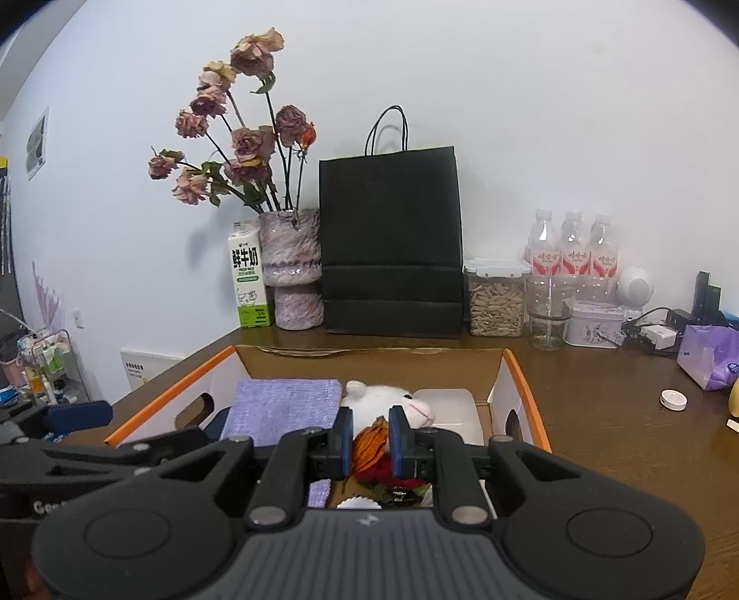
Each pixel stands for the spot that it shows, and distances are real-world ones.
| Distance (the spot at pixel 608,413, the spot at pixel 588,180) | 46 cm |
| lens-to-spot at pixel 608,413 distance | 32 cm |
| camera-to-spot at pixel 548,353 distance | 50 cm |
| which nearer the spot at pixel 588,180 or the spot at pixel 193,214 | the spot at pixel 588,180 |
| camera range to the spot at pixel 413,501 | 22 cm |
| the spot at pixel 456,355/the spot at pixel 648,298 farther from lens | the spot at pixel 648,298 |
